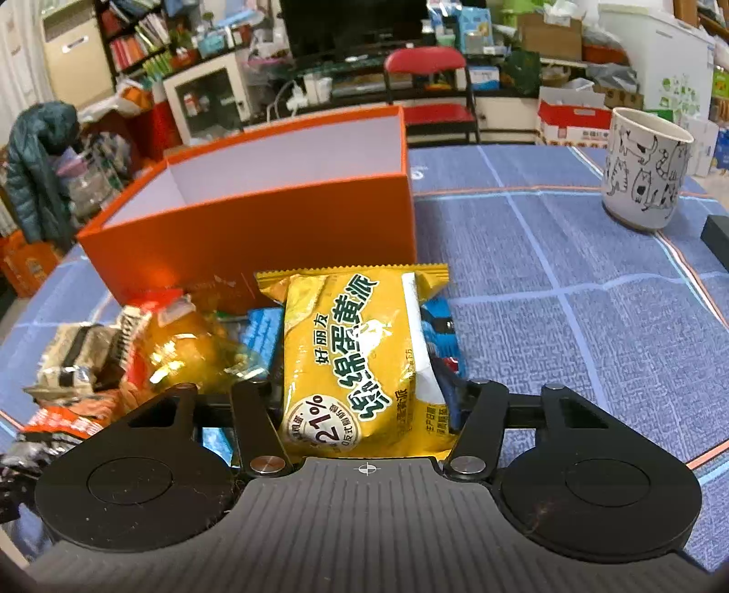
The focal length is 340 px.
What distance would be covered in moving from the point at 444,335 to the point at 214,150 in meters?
0.313

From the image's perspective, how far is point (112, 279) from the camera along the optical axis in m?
0.245

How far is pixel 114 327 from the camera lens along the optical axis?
8.88 inches

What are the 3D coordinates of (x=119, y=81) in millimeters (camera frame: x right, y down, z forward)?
(-1662, -1342, 1461)

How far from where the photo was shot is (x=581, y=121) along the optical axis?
42.22 inches

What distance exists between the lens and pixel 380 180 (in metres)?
0.172

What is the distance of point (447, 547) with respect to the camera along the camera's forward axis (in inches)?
1.50

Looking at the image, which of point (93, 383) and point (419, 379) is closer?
point (419, 379)

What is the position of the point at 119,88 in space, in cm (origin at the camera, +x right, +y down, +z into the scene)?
(-159.2, -124.5, 142.0)

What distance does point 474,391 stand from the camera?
3.58 inches

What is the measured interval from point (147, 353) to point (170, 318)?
0.025 m

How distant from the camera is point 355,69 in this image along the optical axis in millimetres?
1349

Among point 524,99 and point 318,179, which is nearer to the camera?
point 318,179

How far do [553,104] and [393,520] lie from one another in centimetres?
146.5

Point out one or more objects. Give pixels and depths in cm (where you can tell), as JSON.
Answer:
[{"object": "dark block", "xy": [716, 237]}, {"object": "white cat-print mug", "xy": [645, 169], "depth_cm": 22.0}, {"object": "yellow pie packet", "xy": [356, 338], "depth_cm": 11.0}, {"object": "orange box", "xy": [274, 219], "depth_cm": 19.2}]

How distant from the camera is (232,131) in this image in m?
1.605

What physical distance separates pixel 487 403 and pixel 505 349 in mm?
135
